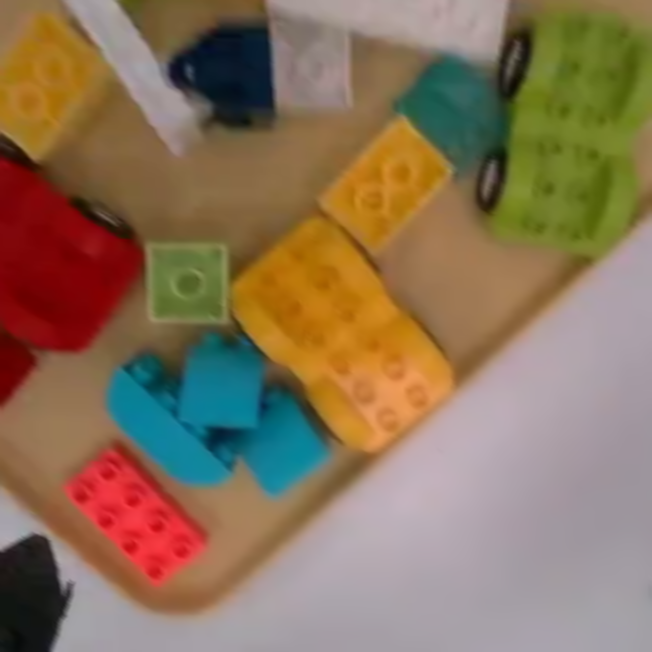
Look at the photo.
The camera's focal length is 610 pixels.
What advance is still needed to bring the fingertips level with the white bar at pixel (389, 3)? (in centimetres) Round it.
20cm
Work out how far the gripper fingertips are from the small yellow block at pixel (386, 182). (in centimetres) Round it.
18cm
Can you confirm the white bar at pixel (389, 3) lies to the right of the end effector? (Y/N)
Y
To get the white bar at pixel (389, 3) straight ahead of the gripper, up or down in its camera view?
up
